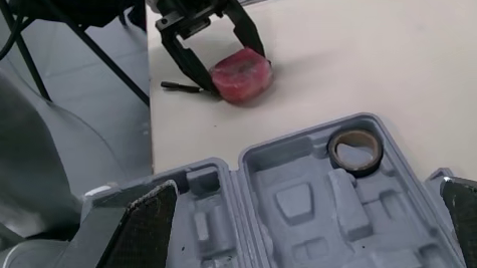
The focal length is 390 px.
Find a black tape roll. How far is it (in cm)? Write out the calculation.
Location: (356, 139)
Endpoints: (329, 140), (380, 162)
Apparent size = sqrt((380 - 329)**2 + (162 - 140)**2) = 56 px
True size ~ 4.4 cm
Distance from the camera = focal length * true size / apparent size = 390 * 4.4 / 56 = 30.6 cm
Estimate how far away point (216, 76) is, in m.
0.39
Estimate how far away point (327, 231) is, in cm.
28.3
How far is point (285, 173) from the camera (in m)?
0.32
